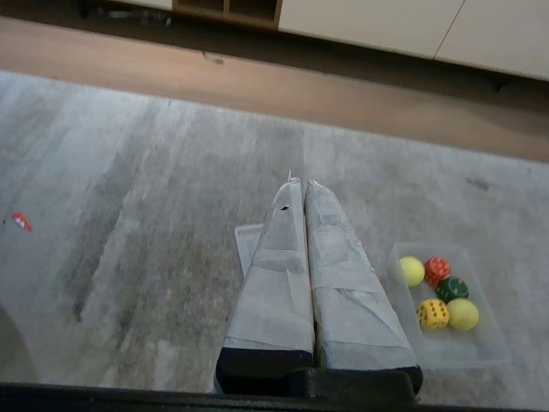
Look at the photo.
lens-to-box at (449, 352) distance (centimetres) = 78
lens-to-point at (532, 148) distance (centimetres) = 131
lens-to-point at (440, 385) distance (centimetres) = 73
lens-to-point at (318, 64) distance (centimetres) = 143
lens-to-point at (436, 89) distance (centimetres) = 146
lens-to-point at (15, 248) distance (centimetres) = 77
closer: the point at (368, 145) or the point at (213, 246) = point at (213, 246)
